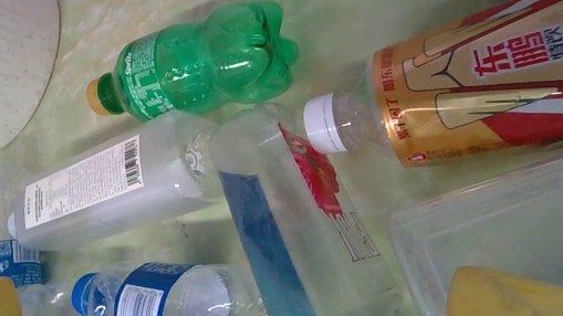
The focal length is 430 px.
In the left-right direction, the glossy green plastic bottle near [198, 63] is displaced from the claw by 1.7 centimetres to the left.
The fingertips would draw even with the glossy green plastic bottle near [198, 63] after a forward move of 17.2 centimetres.
